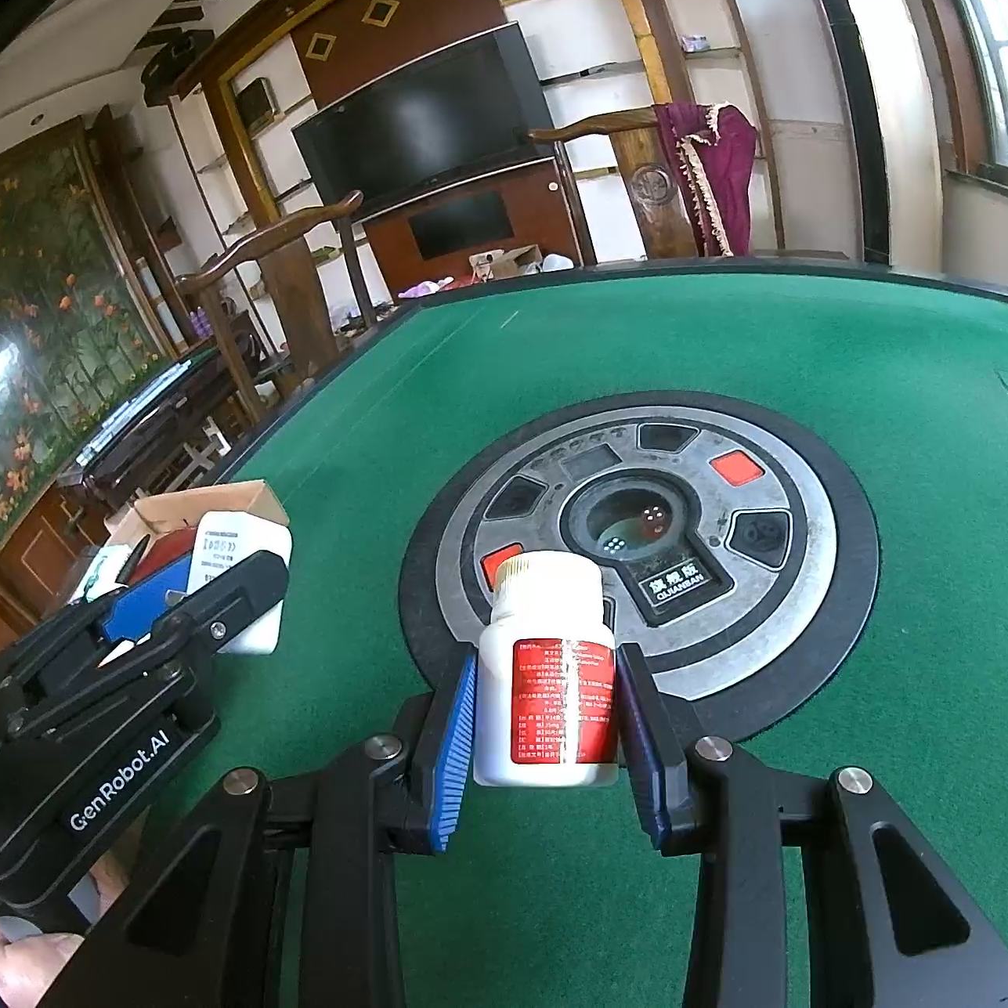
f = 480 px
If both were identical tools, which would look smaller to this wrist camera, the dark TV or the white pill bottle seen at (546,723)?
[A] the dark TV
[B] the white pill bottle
A
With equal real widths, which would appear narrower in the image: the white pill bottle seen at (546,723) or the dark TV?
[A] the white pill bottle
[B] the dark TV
B
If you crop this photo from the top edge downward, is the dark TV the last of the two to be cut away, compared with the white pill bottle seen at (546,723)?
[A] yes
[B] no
B
